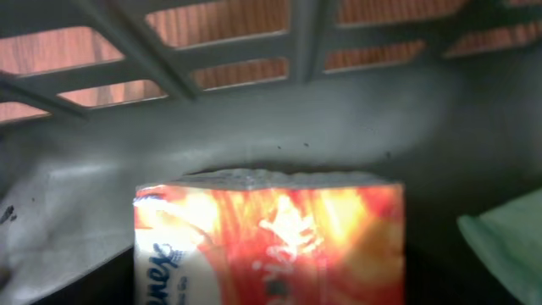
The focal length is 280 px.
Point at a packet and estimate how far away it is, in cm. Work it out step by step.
Location: (255, 237)
Edges: (135, 237), (403, 237)
Apparent size = 403 - 135 = 268 px
Real size ≈ 6.6 cm
Distance from the camera = focal length × real size / apparent size = 280 × 6.6 / 268 = 6.9 cm
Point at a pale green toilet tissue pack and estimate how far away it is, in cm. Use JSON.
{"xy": [501, 233], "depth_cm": 8.8}
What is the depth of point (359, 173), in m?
0.097
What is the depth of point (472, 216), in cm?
9.6
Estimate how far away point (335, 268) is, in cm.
6.9
